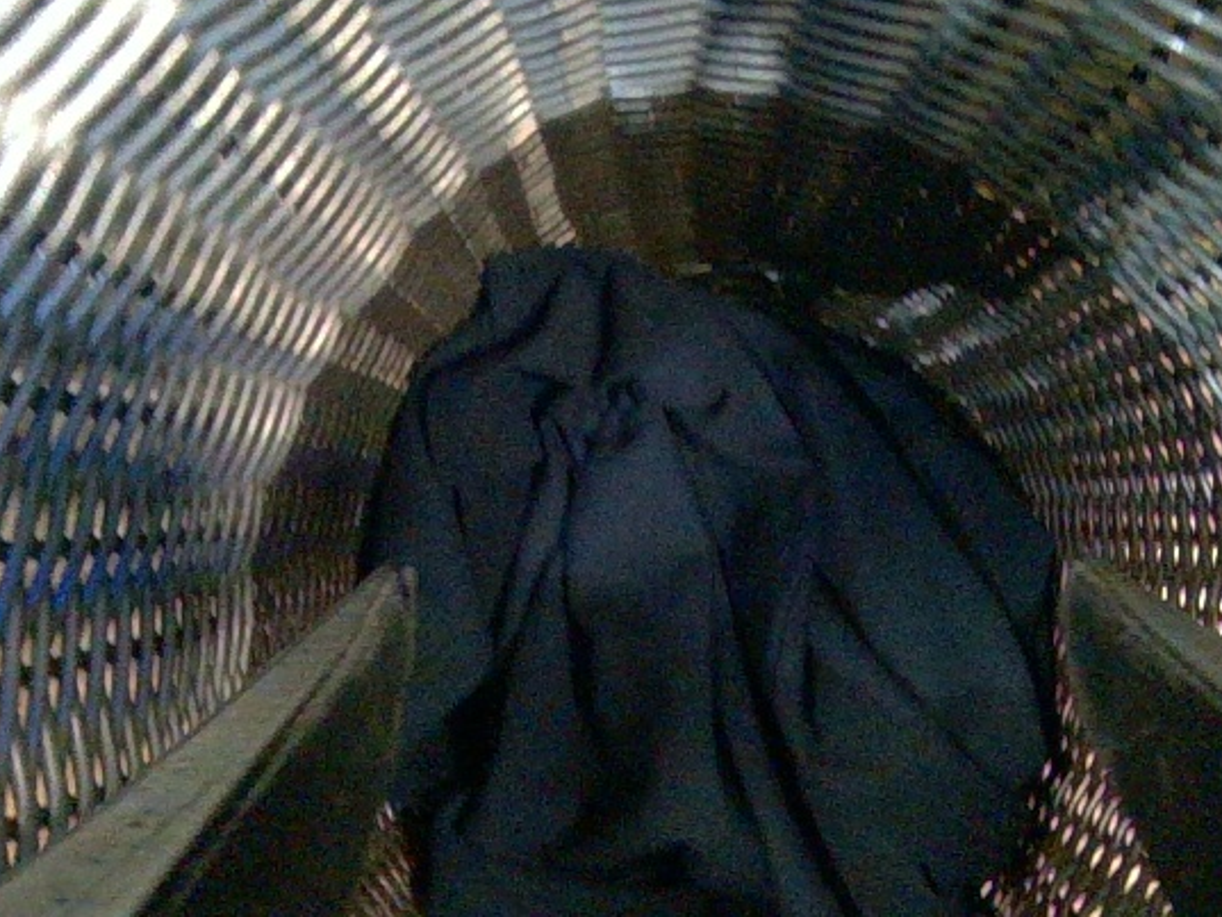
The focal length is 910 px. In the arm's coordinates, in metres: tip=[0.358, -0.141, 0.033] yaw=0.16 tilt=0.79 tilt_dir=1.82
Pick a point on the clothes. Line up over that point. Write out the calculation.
Clothes: pixel (708, 622)
Going straight down, the gripper lands at: (719, 612)
Gap right in the picture ~ -0.004 m
Gap up in the picture ~ -0.003 m
Picture right, in the arm's axes = (cos(yaw), sin(yaw)) = (cos(0.16), sin(0.16)) = (0.987, 0.159)
Picture up, in the arm's axes = (-sin(yaw), cos(yaw)) = (-0.159, 0.987)
Move = gap right * picture right + gap up * picture up = -0.004 * (0.987, 0.159) + (-0.003) * (-0.159, 0.987) = (-0.003, -0.004) m
Target = tip + move = (0.358, -0.141) + (-0.003, -0.004) = (0.355, -0.145) m
Distance to move = sqrt((-0.003)**2 + (-0.004)**2) = 0.005 m
Lined up already (within 0.02 m)? 0.005 < 0.02, so yes
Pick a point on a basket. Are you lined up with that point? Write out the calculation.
Basket: pixel (187, 167)
Going straight down, the gripper lands at: (719, 612)
Gap right in the picture ~ -0.128 m
Gap up in the picture ~ 0.103 m
Picture right, in the arm's axes = (cos(yaw), sin(yaw)) = (cos(0.16), sin(0.16)) = (0.987, 0.159)
Picture up, in the arm's axes = (-sin(yaw), cos(yaw)) = (-0.159, 0.987)
Move = gap right * picture right + gap up * picture up = -0.128 * (0.987, 0.159) + 0.103 * (-0.159, 0.987) = (-0.143, 0.081) m
Target = tip + move = (0.358, -0.141) + (-0.143, 0.081) = (0.215, -0.060) m
Distance to move = sqrt((-0.143)**2 + 0.081**2) = 0.164 m
Lined up (within 0.02 m)? 0.164 >= 0.02, so no
